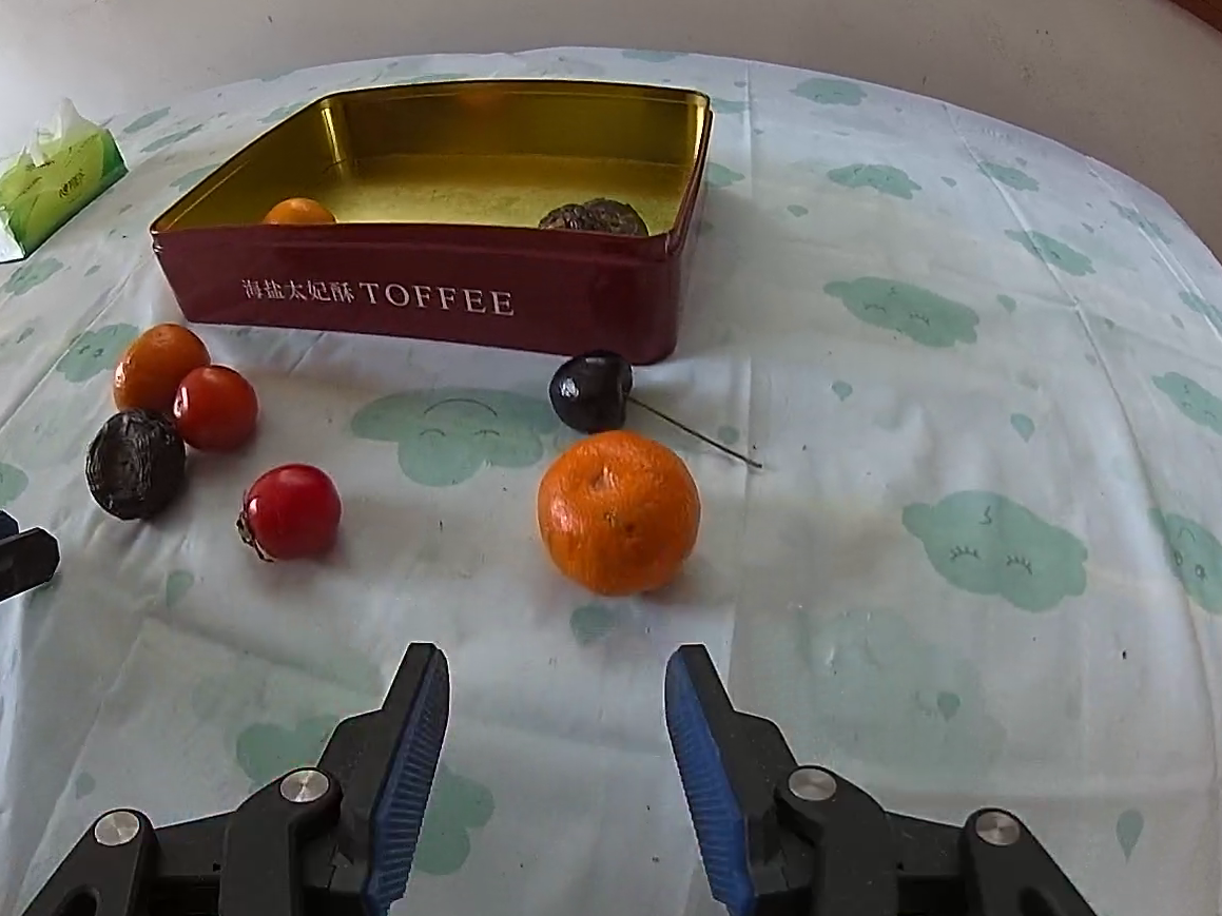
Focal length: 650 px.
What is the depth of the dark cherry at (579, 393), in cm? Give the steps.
True size: about 2.5 cm
Endpoints: (548, 393), (629, 393)
Size in pixels = 629 - 548 = 81 px
Depth = focal length * true size / size in pixels = 650 * 2.5 / 81 = 20.1 cm
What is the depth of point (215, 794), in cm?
14.0
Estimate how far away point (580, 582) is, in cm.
16.0
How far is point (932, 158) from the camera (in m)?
0.36
